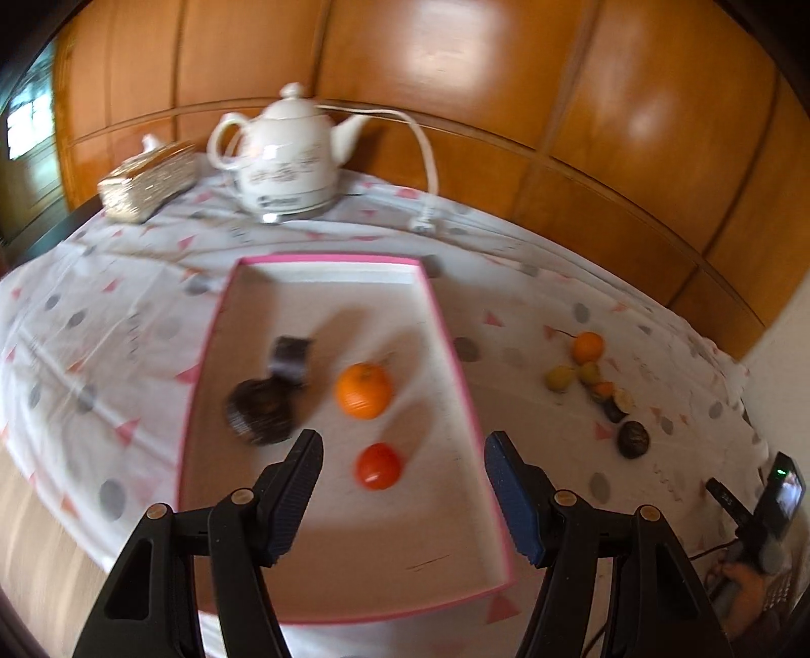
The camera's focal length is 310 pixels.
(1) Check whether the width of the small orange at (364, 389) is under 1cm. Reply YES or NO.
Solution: NO
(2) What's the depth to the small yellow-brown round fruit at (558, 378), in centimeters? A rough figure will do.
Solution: 27
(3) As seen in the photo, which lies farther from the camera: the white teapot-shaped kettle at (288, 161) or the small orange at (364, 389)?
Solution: white teapot-shaped kettle
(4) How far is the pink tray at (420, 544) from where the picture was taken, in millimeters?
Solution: 164
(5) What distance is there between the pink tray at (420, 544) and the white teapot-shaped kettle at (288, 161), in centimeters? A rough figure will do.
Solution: 41
